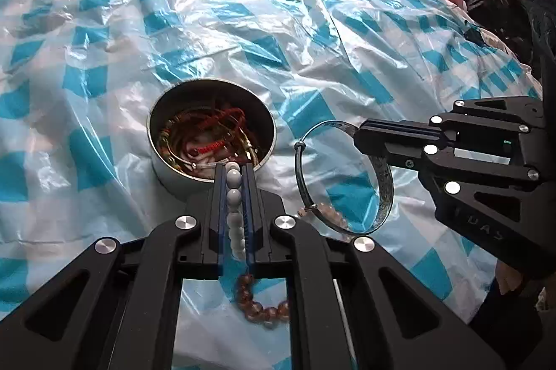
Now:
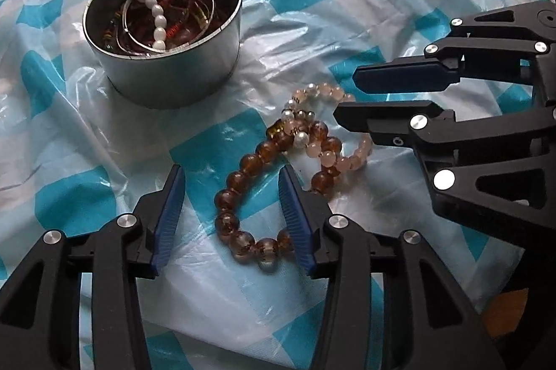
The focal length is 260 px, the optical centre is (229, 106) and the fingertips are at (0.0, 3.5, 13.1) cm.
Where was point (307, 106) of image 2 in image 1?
[307, 219]
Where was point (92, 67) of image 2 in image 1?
[138, 156]
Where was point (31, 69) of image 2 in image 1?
[82, 145]
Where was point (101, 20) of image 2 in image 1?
[159, 126]
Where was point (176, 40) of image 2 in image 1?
[217, 155]
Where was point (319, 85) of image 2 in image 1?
[318, 204]
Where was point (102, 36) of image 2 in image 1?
[159, 141]
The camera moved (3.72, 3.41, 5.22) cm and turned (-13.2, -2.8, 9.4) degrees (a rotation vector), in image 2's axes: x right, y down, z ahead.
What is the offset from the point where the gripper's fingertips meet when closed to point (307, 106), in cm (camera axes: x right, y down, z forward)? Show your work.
In image 1: (307, 219)
Lens distortion: too large to triangulate
Depth ≈ 15.1 cm
Right of the camera ≈ 4.7 cm
Down from the camera ≈ 0.0 cm
Offset = (right, down, depth) - fingertips = (4.7, 0.0, 15.1) - (0.0, 3.5, 13.1) = (4.7, -3.5, 2.0) cm
Between the fingers? no
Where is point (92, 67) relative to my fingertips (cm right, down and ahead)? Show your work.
In image 1: (138, 156)
Lens distortion: too large to triangulate
Depth ≈ 16.9 cm
Right of the camera ≈ -9.9 cm
Down from the camera ≈ -2.8 cm
Offset = (right, down, depth) - fingertips = (-9.9, -2.8, 16.9) - (0.0, 3.5, 13.1) = (-9.9, -6.3, 3.8) cm
Between the fingers? no
